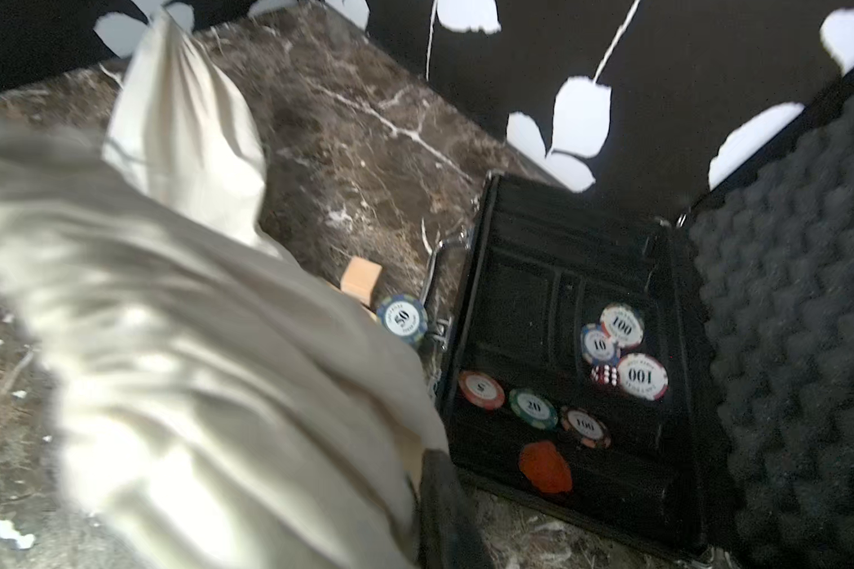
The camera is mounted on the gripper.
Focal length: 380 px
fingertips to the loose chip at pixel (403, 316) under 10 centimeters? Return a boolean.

False

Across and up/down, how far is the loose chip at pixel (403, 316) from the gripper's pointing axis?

0.2 centimeters right, 8.4 centimeters down

